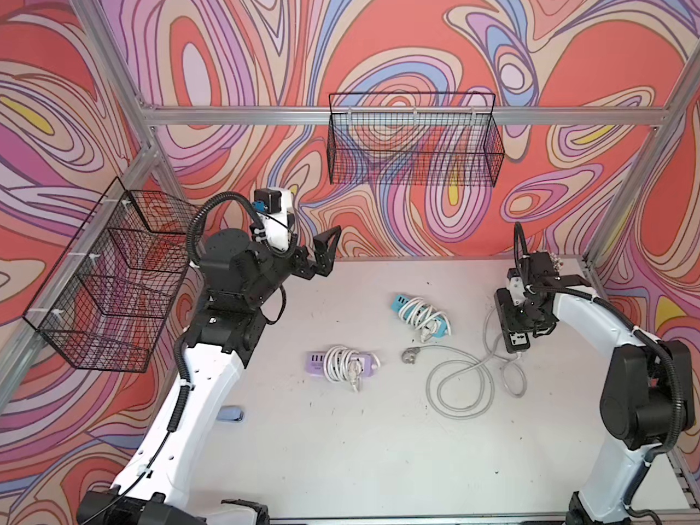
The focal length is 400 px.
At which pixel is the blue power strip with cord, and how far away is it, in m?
(431, 324), 0.996 m
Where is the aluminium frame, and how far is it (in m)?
(661, 116), 0.910 m
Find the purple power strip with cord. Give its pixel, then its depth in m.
(341, 364), 0.919 m
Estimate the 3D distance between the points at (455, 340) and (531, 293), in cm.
34.7
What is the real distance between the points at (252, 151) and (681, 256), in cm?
103.1
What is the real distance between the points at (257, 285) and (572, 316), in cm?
49.6
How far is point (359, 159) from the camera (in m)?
1.021
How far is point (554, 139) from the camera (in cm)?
98.5
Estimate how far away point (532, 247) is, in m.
1.247
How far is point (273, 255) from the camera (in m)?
0.582
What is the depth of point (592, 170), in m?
1.045
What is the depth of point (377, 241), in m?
1.221
